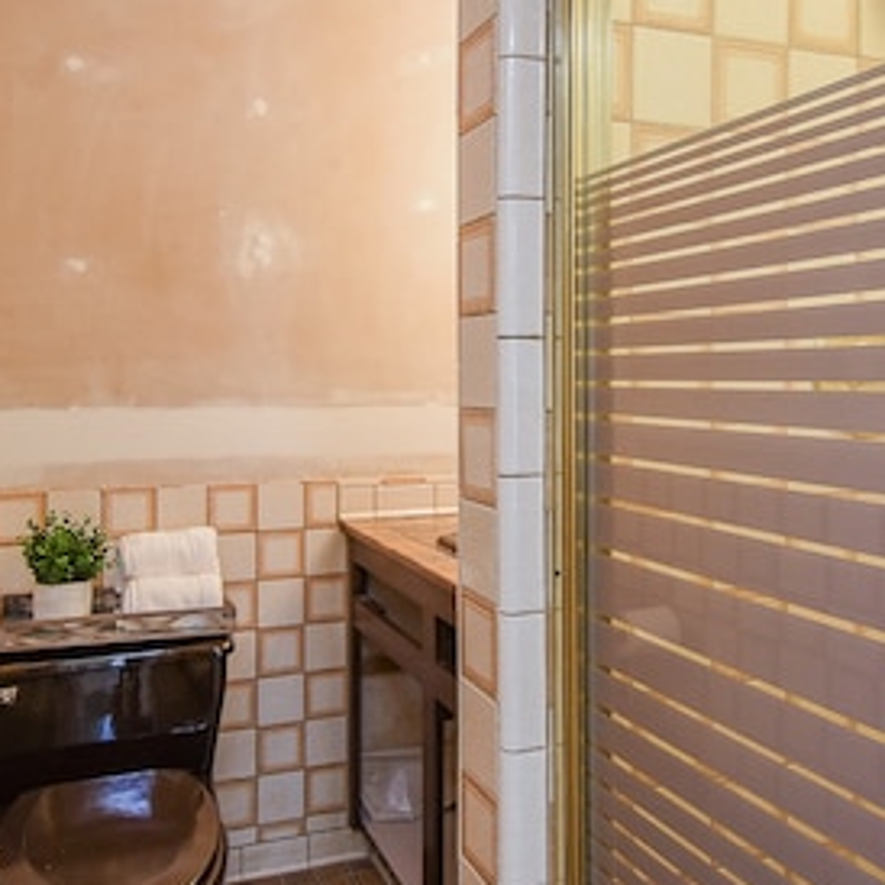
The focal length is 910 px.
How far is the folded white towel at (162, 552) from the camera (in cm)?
210.4
